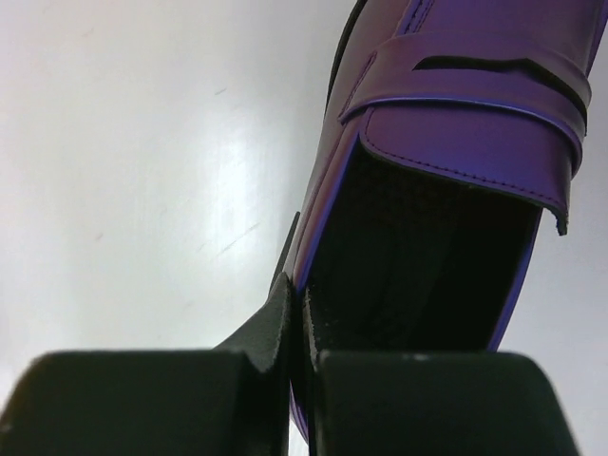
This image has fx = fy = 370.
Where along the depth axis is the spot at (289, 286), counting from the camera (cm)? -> 12.5
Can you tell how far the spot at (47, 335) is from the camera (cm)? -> 31.7
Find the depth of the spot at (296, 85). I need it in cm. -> 21.9
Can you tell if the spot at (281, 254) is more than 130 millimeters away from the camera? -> yes
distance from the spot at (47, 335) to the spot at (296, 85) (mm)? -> 296
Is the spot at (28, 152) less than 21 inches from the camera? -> yes
